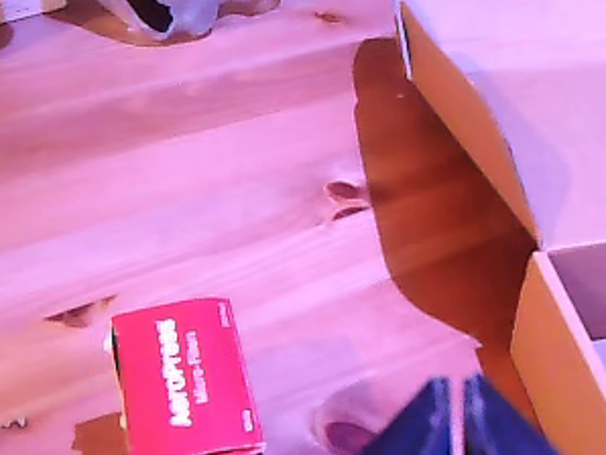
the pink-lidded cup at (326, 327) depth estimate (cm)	Can't see any pink-lidded cup.
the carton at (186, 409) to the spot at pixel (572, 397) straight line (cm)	14
